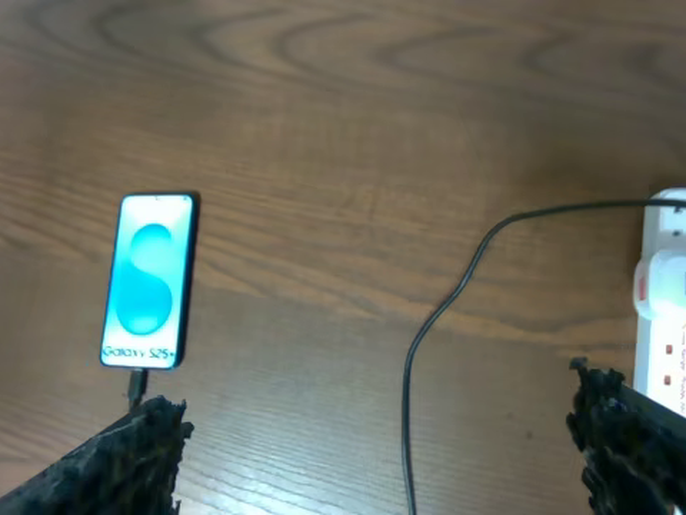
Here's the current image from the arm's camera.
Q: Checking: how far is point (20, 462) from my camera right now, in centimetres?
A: 41.5 centimetres.
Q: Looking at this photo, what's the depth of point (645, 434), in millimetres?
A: 70 millimetres.
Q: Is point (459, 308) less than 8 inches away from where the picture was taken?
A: No.
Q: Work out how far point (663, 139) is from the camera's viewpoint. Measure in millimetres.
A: 383 millimetres.
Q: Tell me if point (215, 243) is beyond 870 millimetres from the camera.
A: No.
